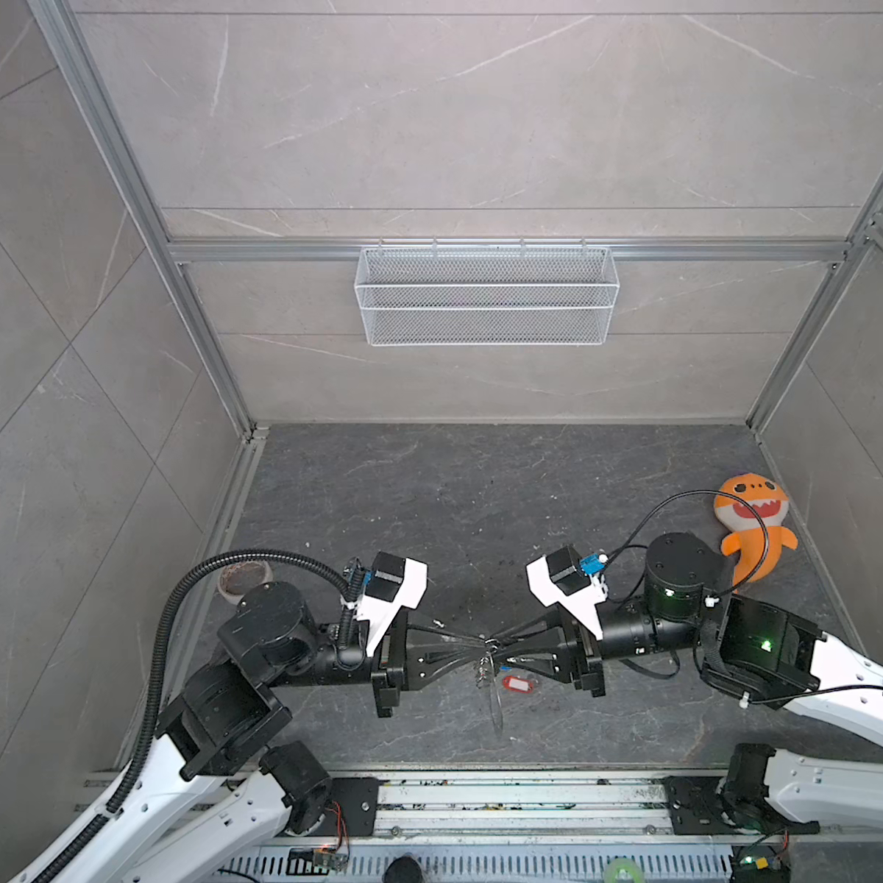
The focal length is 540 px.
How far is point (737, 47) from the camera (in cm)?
72.9
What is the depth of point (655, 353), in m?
1.117
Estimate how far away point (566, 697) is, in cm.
84.9
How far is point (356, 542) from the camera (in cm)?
103.0
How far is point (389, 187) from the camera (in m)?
0.860
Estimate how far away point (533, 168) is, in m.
0.840
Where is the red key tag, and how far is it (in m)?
(513, 683), 0.858 m
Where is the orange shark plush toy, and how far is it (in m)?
(753, 507), 0.982 m
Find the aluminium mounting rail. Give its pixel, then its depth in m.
(452, 807), 0.763 m
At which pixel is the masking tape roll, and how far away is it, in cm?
(238, 578), 98.2 cm
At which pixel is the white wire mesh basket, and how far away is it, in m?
(401, 303), 0.952 m
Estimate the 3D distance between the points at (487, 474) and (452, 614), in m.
0.319
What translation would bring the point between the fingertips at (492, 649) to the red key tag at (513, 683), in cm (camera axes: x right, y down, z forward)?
4.3, 16.3, 32.3
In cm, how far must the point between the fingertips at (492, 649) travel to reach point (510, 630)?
2.7
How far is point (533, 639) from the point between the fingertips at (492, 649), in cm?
5.0
